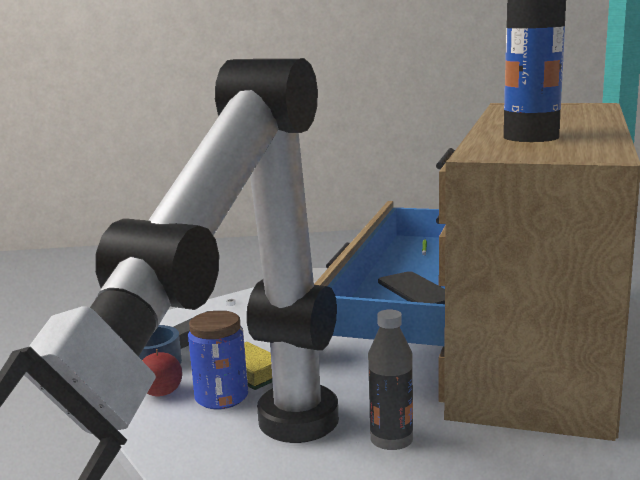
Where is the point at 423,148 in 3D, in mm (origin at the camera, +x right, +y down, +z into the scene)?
(563, -498, 4168)

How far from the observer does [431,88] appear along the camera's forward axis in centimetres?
407.4

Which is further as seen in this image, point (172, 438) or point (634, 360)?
point (634, 360)

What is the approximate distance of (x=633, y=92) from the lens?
282.8cm

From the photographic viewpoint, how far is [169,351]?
121.9cm

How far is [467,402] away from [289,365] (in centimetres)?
24.7

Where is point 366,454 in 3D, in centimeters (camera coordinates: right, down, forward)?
(6.0, 27.5, 98.1)

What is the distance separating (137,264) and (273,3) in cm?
339.1

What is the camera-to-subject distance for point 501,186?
0.932m

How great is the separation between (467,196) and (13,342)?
2.537m

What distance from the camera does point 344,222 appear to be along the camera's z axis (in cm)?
426.4

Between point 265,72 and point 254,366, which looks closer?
point 265,72

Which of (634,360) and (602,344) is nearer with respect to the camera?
(602,344)

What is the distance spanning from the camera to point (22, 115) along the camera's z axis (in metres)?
3.979

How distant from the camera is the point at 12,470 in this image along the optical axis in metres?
2.176

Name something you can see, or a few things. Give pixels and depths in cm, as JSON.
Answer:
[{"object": "bottle", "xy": [390, 384], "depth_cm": 95.9}, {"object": "phone", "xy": [413, 288], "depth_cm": 122.3}]

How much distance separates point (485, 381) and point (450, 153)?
1.282 feet

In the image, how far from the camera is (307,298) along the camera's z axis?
969 mm
